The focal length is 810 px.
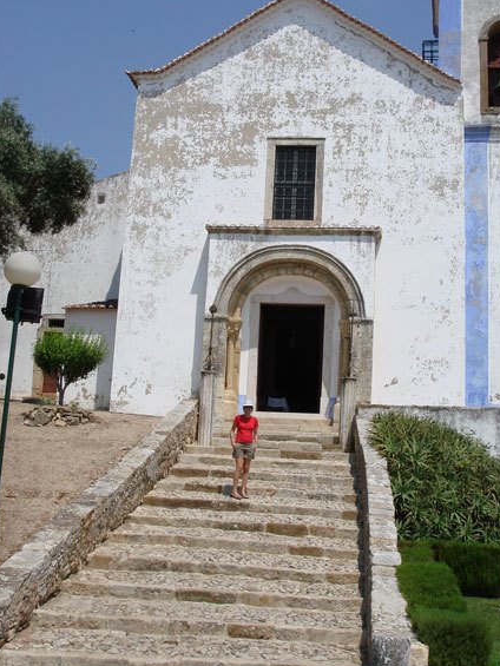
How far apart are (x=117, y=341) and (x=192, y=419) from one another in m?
3.06

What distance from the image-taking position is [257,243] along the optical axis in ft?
54.2

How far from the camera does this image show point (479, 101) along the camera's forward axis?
17.4 meters

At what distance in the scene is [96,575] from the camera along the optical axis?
9667mm

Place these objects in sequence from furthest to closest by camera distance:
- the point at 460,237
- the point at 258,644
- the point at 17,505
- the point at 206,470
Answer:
the point at 460,237 → the point at 206,470 → the point at 17,505 → the point at 258,644

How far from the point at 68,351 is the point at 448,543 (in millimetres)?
8773

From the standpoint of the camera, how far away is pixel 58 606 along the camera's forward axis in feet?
29.1

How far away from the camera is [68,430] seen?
47.5 ft

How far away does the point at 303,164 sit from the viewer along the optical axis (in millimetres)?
17338

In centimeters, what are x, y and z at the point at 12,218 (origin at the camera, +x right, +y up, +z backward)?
(-509, 246, -1746)

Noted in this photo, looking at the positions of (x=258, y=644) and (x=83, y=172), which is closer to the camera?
(x=258, y=644)

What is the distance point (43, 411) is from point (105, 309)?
5.12 m

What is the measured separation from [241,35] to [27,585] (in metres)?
13.5

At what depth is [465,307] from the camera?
1626 cm

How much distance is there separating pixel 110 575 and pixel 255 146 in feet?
34.6

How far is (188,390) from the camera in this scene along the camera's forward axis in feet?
54.9

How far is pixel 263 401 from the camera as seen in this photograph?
676 inches

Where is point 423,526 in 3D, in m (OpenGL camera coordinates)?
(2.55, -2.83, -11.89)

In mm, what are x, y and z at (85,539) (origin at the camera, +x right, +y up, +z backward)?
(-1966, -2466, -9877)

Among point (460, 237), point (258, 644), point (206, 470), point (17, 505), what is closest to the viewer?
point (258, 644)

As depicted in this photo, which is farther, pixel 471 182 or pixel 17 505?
pixel 471 182

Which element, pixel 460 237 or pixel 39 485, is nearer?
pixel 39 485

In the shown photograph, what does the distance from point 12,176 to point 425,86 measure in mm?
9126
